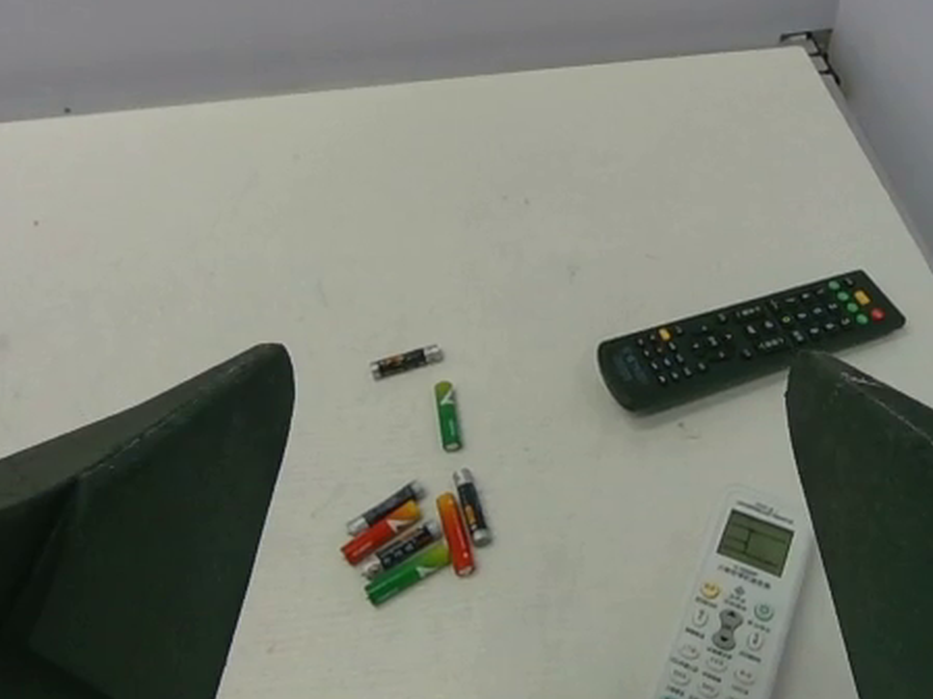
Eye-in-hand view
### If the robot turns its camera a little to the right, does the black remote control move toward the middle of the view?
yes

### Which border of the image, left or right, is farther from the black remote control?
left

